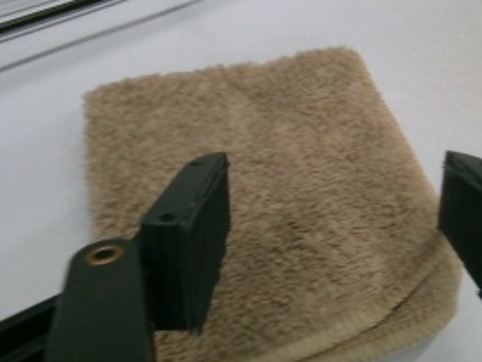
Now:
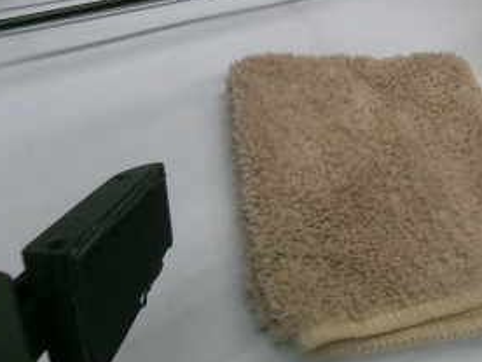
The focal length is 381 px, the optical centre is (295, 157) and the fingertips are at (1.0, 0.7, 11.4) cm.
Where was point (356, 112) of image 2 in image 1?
[228, 131]
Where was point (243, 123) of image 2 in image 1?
[88, 165]
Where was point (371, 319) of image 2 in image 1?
out of view
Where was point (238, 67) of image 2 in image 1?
[88, 101]
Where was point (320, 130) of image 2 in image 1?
[185, 157]
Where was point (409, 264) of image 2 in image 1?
[269, 303]
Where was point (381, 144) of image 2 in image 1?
[252, 164]
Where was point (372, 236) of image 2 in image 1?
[231, 276]
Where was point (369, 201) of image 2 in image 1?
[231, 235]
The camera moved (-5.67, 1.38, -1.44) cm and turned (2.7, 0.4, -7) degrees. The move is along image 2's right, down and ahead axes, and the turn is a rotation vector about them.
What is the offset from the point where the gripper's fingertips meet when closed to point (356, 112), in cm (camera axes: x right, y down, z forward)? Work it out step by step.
Match in image 1: (228, 131)
Lens distortion: small
Corrected for the turn = (228, 131) rotated by (-2.7, -0.4, 7) degrees = (228, 141)
Parallax in x = 228 - 356 = -128 px
Pixels from centre = 228 - 295 = -67 px
Depth = (focal length × move right - pixels from centre × move ahead) / parallax = (381 × (-5.67) - (-67) × (-1.44)) / (-128) = (-2160.27 - 96.48) / (-128) = -2256.75 / (-128) = 17.6 cm
Right of the camera = (x - centre x) × depth / focal length = (356 - 295) × 17.6 / 381 = 2.8 cm
Down from the camera = (y - centre y) × depth / focal length = (112 - 157) × 17.6 / 381 = -2.1 cm
From the fingertips = (right, down, depth) - fingertips = (2.8, -2.1, 17.6) - (1.0, 0.7, 11.4) = (1.8, -2.8, 6.2) cm
Between the fingers? no
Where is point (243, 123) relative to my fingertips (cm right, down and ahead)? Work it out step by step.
Match in image 1: (88, 165)
Lens distortion: small
Corrected for the turn = (88, 165) rotated by (-2.7, -0.4, 7) degrees = (84, 157)
Parallax in x = 84 - 243 = -159 px
Pixels from centre = 84 - 295 = -211 px
Depth = (focal length × move right - pixels from centre × move ahead) / parallax = (381 × (-5.67) - (-211) × (-1.44)) / (-159) = (-2160.27 - 303.84) / (-159) = -2464.11 / (-159) = 15.5 cm
Right of the camera = (x - centre x) × depth / focal length = (243 - 295) × 15.5 / 381 = -2.1 cm
Down from the camera = (y - centre y) × depth / focal length = (123 - 157) × 15.5 / 381 = -1.4 cm
From the fingertips = (right, down, depth) - fingertips = (-2.1, -1.4, 15.5) - (1.0, 0.7, 11.4) = (-3.1, -2.1, 4.1) cm
Between the fingers? no
